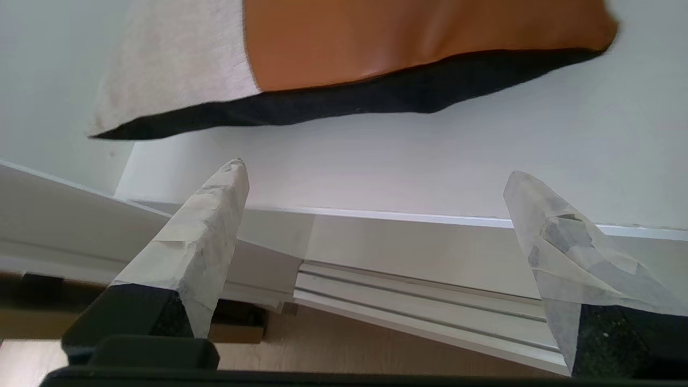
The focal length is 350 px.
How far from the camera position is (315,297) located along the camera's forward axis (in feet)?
2.591

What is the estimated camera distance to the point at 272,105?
0.260 metres

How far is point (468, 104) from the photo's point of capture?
225mm

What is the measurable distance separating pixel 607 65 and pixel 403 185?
5.20 inches

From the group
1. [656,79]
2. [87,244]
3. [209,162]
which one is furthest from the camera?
[87,244]

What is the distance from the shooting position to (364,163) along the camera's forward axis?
258mm

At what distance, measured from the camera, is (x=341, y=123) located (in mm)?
285

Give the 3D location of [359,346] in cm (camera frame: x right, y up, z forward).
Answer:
(3.1, -35.2, 80.1)

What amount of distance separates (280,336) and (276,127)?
0.763m

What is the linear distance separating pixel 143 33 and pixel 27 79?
0.730 feet

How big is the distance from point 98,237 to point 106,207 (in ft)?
0.160

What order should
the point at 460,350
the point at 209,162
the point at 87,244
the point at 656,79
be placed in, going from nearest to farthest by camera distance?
1. the point at 656,79
2. the point at 209,162
3. the point at 87,244
4. the point at 460,350

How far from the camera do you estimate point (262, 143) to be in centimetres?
33.6

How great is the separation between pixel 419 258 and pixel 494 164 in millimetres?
482

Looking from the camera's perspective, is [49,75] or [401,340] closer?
[49,75]

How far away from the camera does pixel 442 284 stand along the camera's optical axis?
0.629 m

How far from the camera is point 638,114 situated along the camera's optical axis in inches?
6.81

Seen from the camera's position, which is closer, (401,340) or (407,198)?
(407,198)

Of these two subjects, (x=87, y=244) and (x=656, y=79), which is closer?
(x=656, y=79)

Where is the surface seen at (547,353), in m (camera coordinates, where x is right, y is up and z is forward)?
(0.318, -0.250, 0.536)

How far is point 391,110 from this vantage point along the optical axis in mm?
237

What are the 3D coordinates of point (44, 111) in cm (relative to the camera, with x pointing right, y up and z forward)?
(-36.3, 10.1, 40.9)

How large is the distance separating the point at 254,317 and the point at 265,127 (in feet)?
2.559
